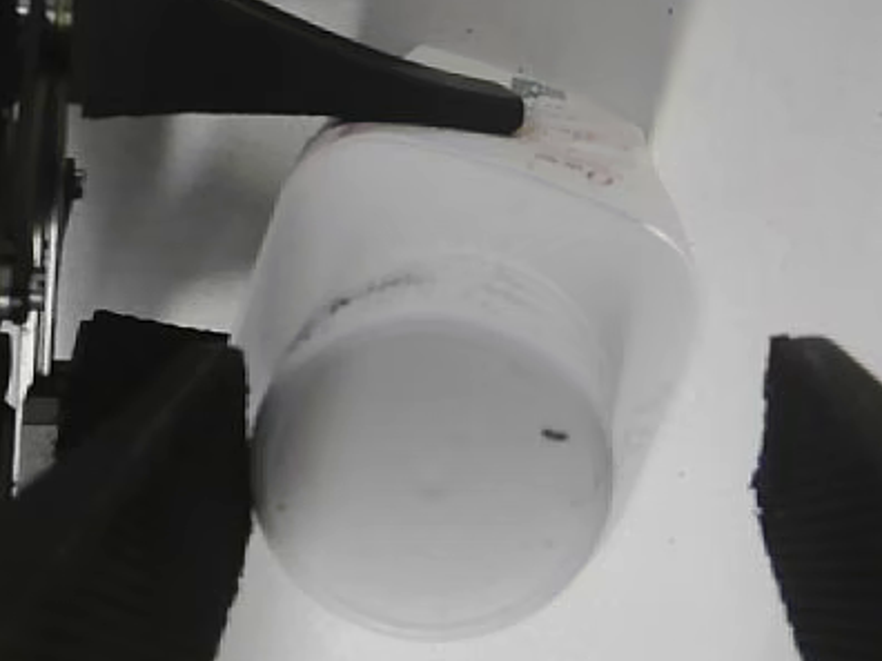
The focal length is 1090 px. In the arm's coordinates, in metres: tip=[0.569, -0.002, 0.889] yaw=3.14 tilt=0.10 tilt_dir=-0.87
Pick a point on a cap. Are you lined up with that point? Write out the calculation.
Cap: at (433, 475)
Spot straight below the gripper: (511, 422)
Gap right in the image ≈ -0.008 m
Gap up in the image ≈ -0.005 m
Image right, in the arm's axes = (cos(yaw), sin(yaw)) = (cos(3.14), sin(3.14)) = (-1.000, 0.002)
Image up, in the arm's axes = (-sin(yaw), cos(yaw)) = (-0.002, -1.000)
Move = gap right × image right + gap up × image up = -0.008 × (-1.000, 0.002) + (-0.005) × (-0.002, -1.000) = (0.008, 0.005) m
Target = tip + move = (0.569, -0.002) + (0.008, 0.005) = (0.577, 0.003) m
Distance to move = √(0.008² + 0.005²) = 0.009 m
Lined up (within 0.02 m)? 0.009 < 0.02, so yes
